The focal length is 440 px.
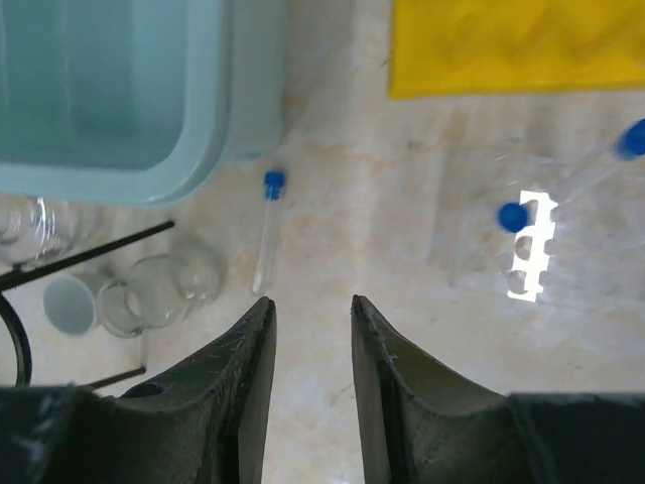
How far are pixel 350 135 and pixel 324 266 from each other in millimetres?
86

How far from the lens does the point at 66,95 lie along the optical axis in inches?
12.06

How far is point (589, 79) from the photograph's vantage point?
0.23 m

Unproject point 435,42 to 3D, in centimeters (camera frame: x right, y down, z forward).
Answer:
(6.3, -11.1, 24.2)

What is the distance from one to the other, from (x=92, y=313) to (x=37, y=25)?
0.20m

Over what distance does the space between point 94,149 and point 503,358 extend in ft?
0.98

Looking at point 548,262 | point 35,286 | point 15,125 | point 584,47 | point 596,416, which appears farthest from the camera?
point 35,286

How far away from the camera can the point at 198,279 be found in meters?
0.30

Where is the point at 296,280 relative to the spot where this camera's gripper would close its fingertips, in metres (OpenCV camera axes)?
(-0.015, 0.005, 0.147)

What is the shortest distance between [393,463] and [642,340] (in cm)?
26.0

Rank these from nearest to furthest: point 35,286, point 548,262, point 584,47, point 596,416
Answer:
point 596,416
point 584,47
point 548,262
point 35,286

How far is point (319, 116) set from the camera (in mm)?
276

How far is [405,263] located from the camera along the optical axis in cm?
27.8

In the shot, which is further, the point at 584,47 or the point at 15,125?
the point at 15,125

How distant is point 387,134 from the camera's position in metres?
0.27

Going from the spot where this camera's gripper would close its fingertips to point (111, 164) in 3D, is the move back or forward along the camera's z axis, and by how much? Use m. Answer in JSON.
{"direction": "forward", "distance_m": 0.023}

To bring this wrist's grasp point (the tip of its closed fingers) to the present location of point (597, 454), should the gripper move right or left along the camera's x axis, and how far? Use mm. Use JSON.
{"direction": "right", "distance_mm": 23}

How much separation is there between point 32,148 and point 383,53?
215mm

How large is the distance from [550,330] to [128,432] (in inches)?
10.84

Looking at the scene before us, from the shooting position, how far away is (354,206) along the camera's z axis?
11.03 inches

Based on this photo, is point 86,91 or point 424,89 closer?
point 424,89

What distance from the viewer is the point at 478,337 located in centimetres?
27.4

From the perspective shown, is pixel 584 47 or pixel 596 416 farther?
pixel 584 47

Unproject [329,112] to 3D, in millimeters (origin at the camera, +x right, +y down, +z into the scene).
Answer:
(4, -81, 275)

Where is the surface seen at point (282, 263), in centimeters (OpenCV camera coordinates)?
(-2.7, 1.5, 29.7)

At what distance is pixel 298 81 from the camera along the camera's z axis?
0.28m

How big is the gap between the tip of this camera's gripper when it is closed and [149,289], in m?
0.15
